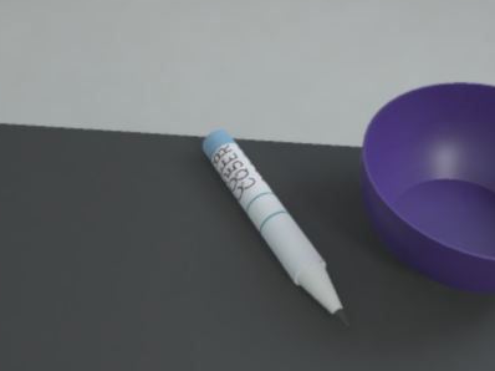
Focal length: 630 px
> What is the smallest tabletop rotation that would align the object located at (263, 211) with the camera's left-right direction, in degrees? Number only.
62
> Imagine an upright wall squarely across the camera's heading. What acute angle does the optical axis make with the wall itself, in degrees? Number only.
43
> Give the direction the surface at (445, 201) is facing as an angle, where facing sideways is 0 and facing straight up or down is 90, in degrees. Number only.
90
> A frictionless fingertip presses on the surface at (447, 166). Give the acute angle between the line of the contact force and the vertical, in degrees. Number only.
45
